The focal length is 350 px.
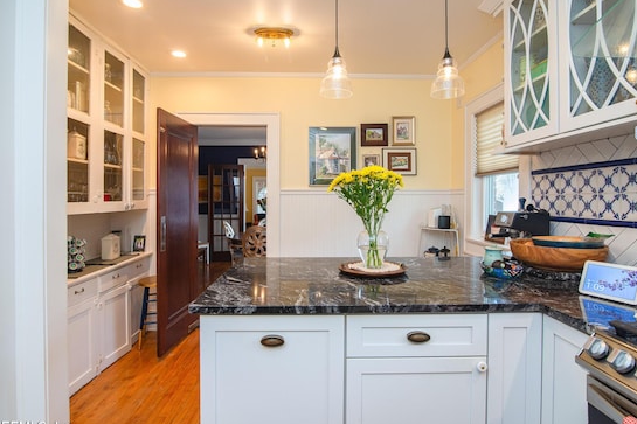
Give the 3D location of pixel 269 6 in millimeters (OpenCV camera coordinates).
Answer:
(-321, -1347, 2246)

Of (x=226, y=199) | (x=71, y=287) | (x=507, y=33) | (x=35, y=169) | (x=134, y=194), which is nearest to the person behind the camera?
(x=35, y=169)

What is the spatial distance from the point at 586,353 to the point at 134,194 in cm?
336

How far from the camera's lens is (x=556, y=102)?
153 centimetres

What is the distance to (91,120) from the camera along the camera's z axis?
2497 mm

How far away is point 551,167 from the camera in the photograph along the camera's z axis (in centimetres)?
212

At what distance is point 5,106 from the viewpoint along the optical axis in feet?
4.84

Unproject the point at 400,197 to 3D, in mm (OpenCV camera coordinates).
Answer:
(852, -149, 3651)

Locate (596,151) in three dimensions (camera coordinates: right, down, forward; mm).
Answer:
(1396, -306, 1751)

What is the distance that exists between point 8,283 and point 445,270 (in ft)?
6.77

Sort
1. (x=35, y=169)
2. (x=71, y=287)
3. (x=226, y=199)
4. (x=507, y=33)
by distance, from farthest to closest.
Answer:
1. (x=226, y=199)
2. (x=71, y=287)
3. (x=507, y=33)
4. (x=35, y=169)

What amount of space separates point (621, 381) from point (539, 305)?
16.9 inches

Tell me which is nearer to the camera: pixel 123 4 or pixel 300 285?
pixel 300 285

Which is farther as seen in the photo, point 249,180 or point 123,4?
point 249,180

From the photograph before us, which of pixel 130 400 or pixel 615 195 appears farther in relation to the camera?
pixel 130 400

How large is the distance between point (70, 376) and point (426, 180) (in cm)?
337

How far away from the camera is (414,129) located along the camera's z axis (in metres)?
3.61

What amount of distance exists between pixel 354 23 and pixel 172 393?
2892mm

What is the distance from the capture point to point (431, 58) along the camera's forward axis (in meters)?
3.15

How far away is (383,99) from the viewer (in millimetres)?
3614

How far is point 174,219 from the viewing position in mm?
3142

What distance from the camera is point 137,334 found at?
10.7 feet

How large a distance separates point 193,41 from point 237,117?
2.91 ft
